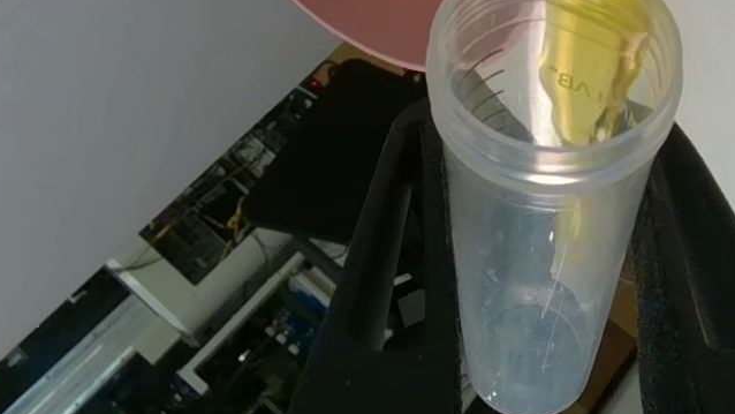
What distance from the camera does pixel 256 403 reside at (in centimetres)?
272.8

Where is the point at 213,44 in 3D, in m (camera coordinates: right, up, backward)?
(-0.114, 0.123, -0.574)

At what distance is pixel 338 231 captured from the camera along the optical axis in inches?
48.00

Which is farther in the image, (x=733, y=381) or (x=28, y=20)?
(x=28, y=20)

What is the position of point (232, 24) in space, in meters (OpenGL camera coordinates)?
(-0.101, 0.139, -0.577)

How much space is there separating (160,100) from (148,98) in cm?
1.7

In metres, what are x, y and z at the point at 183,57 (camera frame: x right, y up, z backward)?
(-0.130, 0.109, -0.552)

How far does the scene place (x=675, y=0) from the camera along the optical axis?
248 millimetres

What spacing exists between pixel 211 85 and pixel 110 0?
187mm

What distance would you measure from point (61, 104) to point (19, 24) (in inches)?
3.37

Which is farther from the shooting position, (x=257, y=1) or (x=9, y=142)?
(x=257, y=1)

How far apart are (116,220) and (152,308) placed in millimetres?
2205

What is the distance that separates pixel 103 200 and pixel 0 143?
0.165 metres

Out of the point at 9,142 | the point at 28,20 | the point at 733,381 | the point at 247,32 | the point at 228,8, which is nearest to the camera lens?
the point at 733,381

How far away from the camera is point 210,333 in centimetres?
276.8

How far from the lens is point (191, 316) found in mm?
2747

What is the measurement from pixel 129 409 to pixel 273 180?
170.5 centimetres

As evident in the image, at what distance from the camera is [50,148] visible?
0.495m

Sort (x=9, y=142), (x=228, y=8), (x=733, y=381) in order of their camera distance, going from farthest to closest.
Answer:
(x=228, y=8)
(x=9, y=142)
(x=733, y=381)

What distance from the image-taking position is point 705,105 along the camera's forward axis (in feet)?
0.907

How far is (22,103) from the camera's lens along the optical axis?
44.2 cm

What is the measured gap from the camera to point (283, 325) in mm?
2800
